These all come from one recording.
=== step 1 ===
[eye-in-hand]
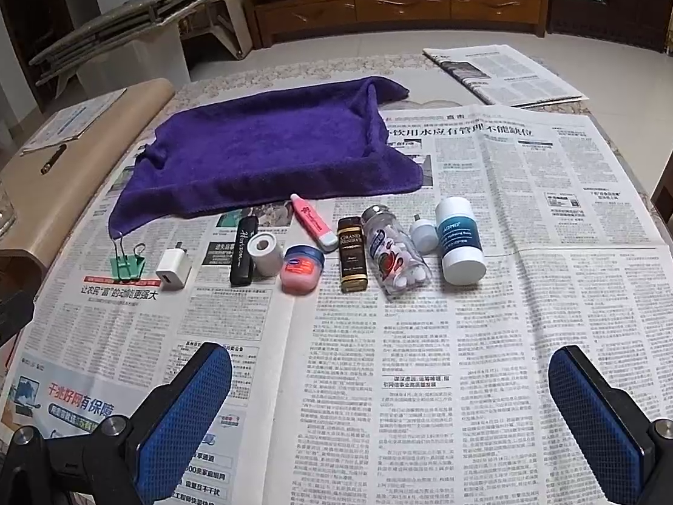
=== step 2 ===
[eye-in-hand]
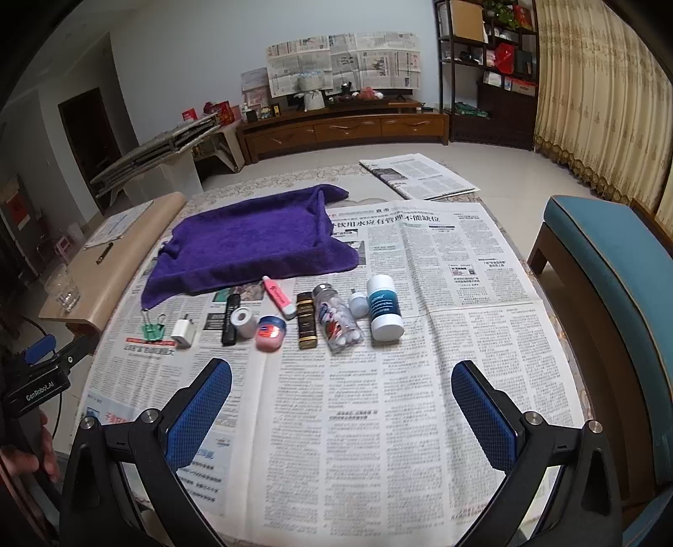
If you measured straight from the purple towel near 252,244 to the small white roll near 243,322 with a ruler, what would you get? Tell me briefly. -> Close to 195 mm.
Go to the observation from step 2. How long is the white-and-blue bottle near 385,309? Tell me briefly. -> 82 mm or so.
